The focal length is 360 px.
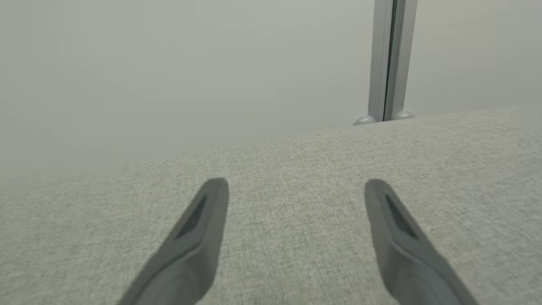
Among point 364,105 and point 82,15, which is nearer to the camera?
point 82,15

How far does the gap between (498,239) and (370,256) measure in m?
0.054

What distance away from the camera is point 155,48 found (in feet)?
1.616

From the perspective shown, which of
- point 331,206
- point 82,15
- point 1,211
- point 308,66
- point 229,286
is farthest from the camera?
point 308,66

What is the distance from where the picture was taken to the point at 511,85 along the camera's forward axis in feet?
1.937

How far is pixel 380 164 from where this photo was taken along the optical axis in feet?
0.673

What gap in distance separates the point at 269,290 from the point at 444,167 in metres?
0.125

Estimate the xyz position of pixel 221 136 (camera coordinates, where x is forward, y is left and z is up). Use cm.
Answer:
(55.9, 7.3, 2.4)

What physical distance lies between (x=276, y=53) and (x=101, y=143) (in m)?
0.284

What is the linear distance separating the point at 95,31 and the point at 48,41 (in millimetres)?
59

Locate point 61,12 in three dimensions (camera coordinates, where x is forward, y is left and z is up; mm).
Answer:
(461, 253, 169)

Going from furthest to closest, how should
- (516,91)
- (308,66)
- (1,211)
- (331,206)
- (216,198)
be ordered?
(516,91)
(308,66)
(1,211)
(331,206)
(216,198)

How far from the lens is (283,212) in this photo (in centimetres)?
17.1

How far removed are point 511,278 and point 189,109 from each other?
18.77 inches

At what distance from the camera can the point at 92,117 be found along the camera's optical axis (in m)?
0.525

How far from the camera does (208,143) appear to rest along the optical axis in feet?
1.835

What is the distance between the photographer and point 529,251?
0.129m

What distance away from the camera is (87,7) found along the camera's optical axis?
46.2 cm

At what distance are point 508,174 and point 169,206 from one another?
0.594 feet

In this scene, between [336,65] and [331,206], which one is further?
[336,65]

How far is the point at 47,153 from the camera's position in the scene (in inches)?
21.24

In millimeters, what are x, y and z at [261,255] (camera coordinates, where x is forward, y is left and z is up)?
(147, 3, -42)

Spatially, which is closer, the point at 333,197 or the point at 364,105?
the point at 333,197
